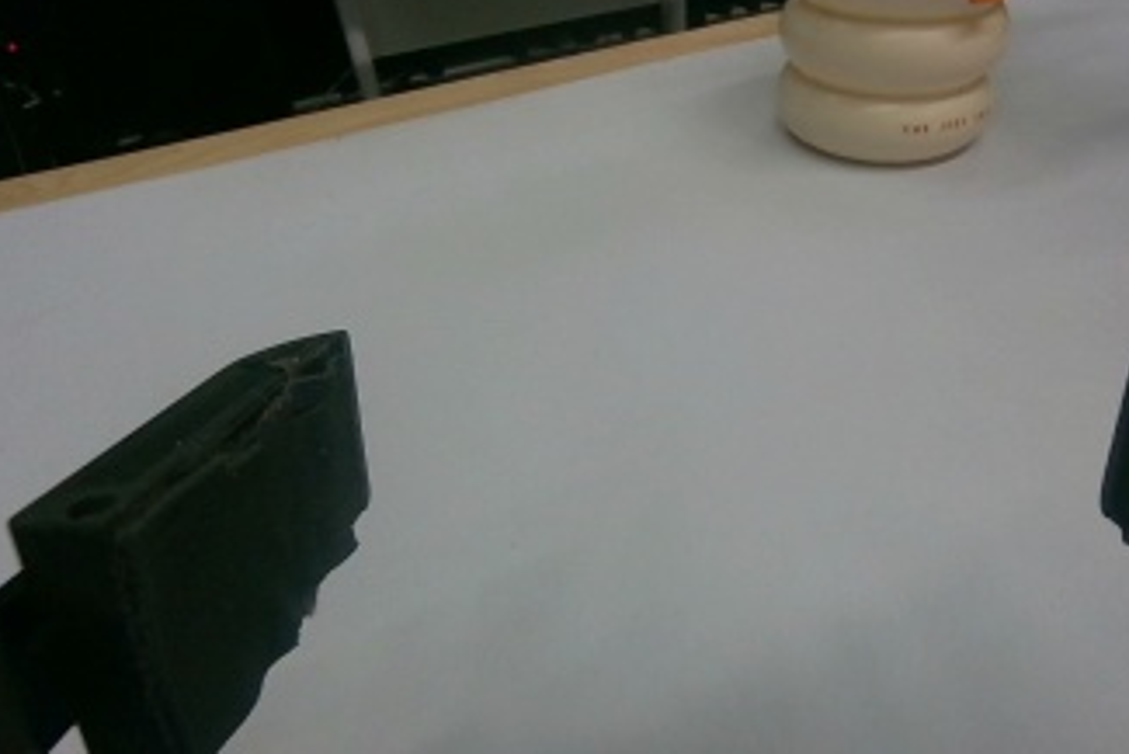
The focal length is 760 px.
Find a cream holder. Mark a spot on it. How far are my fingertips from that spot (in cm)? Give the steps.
Where the fingertips would meet: at (727, 388), depth: about 11.4 cm
Cream holder: at (894, 12), depth: about 30.7 cm
Forward = object depth - fingertip depth = 30.7 - 11.4 = 19.3 cm
Right of the fingertips: about 8.5 cm
Down from the fingertips: about -14.1 cm
Total distance = sqrt(forward^2 + right^2 + down^2) = sqrt(19.3^2 + 8.5^2 + (-14.1)^2) = 25.4 cm
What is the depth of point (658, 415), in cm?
23.3
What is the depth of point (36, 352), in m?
0.27
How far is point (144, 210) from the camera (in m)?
0.34
